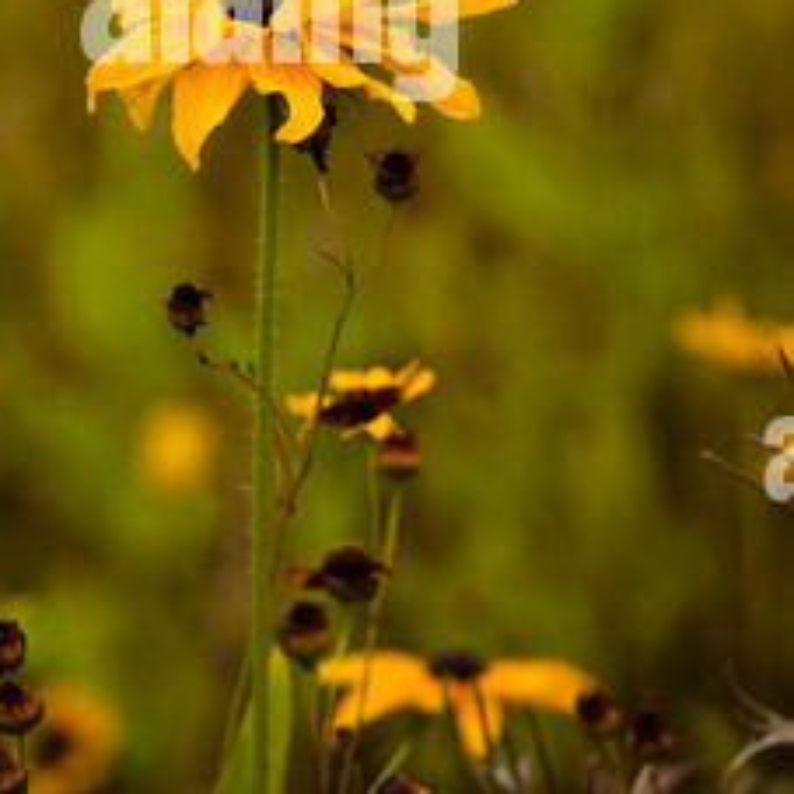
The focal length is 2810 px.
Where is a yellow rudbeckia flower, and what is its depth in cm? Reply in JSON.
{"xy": [281, 26], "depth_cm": 51.0}
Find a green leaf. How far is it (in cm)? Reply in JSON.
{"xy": [278, 743], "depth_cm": 57.3}
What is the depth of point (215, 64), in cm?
50.6
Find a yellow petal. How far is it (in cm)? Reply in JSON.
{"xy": [540, 683], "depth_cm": 64.3}
